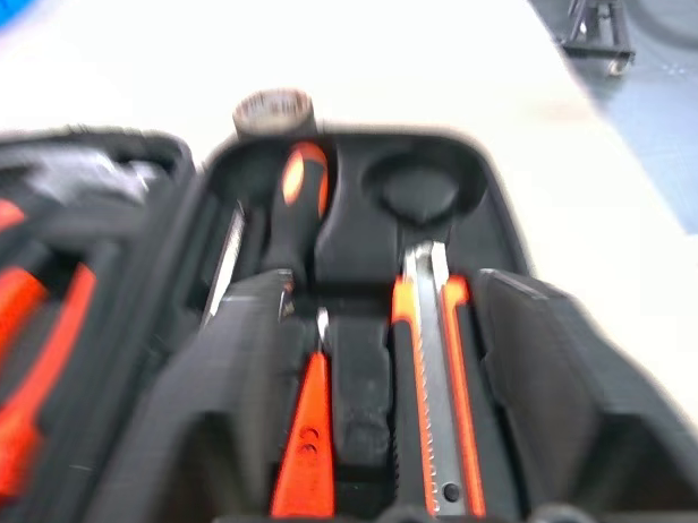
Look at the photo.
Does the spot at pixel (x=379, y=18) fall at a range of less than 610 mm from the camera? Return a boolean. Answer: True
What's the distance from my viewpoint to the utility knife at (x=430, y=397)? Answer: About 142 mm.
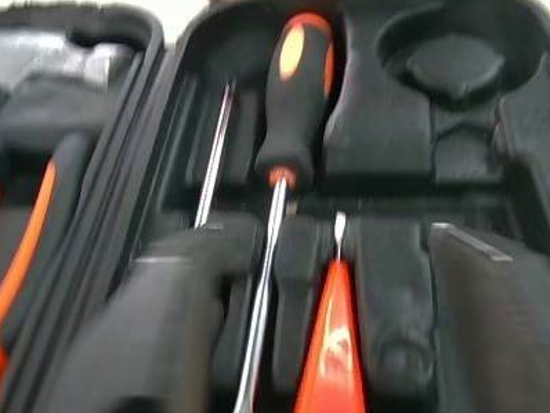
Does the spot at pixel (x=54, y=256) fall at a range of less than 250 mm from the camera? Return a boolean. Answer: True
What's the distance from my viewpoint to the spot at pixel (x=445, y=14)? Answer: About 214 mm.
